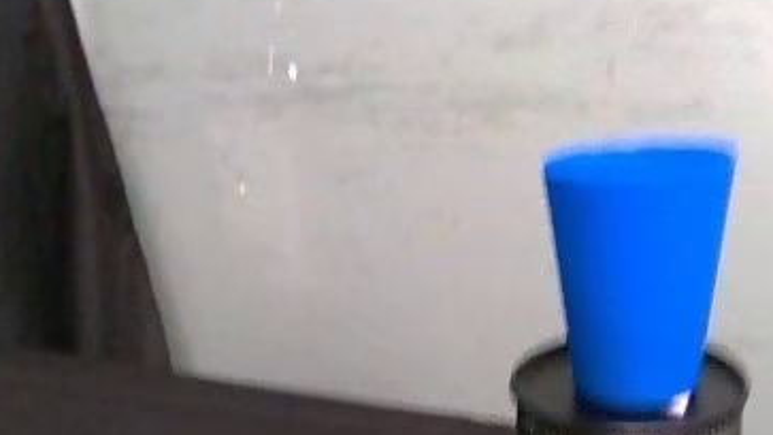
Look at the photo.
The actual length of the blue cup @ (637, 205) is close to 10.1cm.
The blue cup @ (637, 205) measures 4.9cm across.
